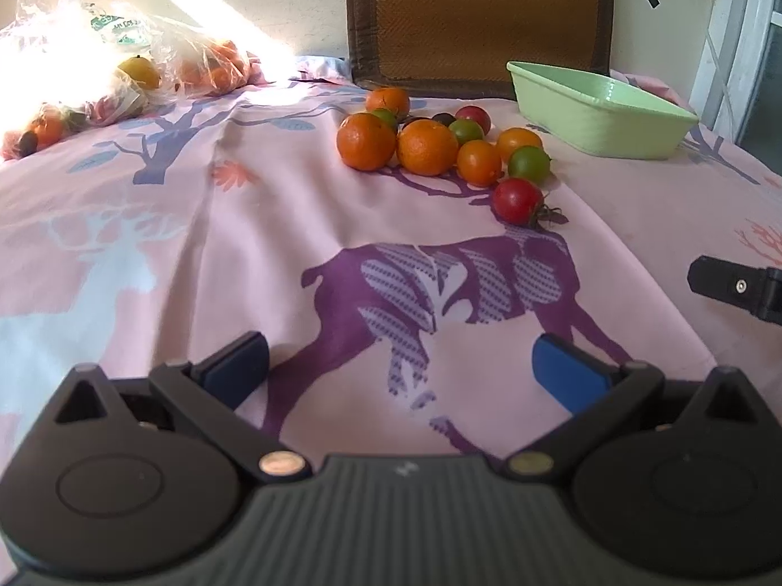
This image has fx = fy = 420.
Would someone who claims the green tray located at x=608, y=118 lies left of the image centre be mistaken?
yes
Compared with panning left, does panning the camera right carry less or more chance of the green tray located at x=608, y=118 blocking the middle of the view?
more
